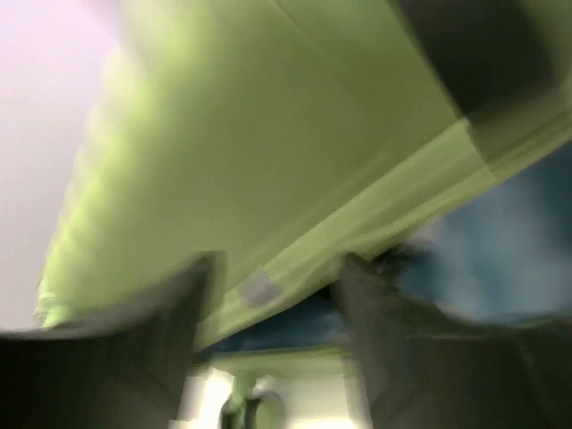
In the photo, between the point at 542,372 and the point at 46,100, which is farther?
the point at 46,100

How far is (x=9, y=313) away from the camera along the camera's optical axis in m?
0.443

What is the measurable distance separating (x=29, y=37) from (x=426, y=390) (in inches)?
27.04

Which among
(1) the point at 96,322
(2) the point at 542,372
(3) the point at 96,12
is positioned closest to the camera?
(2) the point at 542,372

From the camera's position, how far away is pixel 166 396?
116 mm

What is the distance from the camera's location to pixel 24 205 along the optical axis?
0.478 meters

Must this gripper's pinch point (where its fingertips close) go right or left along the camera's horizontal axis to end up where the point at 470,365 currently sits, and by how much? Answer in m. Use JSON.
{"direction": "right", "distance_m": 0.040}

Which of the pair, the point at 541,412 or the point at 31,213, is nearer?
the point at 541,412

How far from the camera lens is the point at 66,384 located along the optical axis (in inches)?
2.86

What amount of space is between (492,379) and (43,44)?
69.9cm

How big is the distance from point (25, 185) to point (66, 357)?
526 mm

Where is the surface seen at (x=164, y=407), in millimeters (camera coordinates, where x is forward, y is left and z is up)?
(115, 41, -62)

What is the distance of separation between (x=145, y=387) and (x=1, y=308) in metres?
0.462

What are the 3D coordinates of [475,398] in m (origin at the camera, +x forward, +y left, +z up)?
(0.064, -0.034, -0.033)

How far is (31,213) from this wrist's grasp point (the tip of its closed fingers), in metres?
0.486

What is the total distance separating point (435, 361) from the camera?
0.080 metres

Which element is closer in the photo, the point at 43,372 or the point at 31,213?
the point at 43,372

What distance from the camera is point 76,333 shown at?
0.257ft

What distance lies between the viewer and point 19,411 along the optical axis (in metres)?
0.064

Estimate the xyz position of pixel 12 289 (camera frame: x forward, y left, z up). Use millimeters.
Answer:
(451, 359, -91)

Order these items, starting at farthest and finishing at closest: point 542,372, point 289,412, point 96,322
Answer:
point 289,412
point 96,322
point 542,372

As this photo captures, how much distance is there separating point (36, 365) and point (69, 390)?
0.013m

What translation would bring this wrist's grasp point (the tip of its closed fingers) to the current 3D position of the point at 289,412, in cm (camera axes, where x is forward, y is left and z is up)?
(23.9, -0.6, -20.0)

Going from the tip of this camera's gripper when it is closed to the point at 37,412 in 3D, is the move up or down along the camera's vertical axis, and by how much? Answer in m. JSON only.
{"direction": "down", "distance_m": 0.021}

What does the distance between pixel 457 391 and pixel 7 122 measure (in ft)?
2.002

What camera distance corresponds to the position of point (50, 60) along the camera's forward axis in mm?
541

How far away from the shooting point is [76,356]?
0.076 meters
